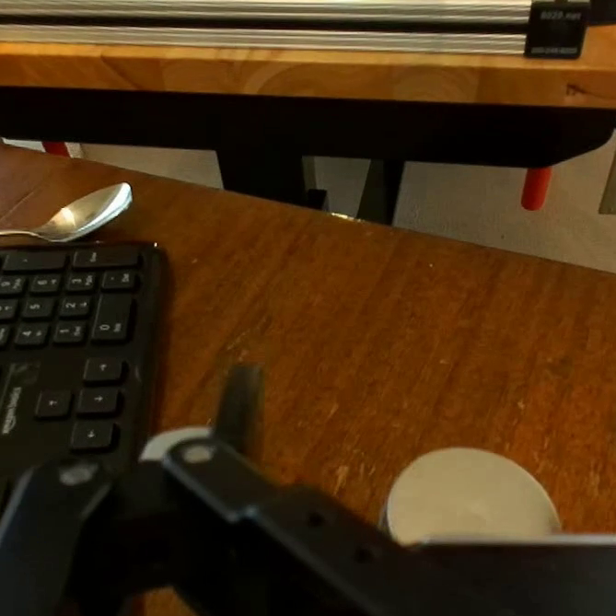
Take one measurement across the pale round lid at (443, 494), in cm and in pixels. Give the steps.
Physical size ~ 4.1 cm
Opposite edges: (387, 496), (546, 491)
Apparent size = sqrt((546 - 387)**2 + (496 - 491)**2) = 159 px
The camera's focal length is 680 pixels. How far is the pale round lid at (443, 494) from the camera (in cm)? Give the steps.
Distance from the camera = focal length * physical size / apparent size = 680 * 4.1 / 159 = 17.5 cm
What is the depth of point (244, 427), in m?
0.127
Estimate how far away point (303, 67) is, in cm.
50.4
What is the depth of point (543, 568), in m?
0.091
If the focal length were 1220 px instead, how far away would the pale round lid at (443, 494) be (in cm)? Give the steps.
Distance from the camera = focal length * physical size / apparent size = 1220 * 4.1 / 159 = 31.5 cm
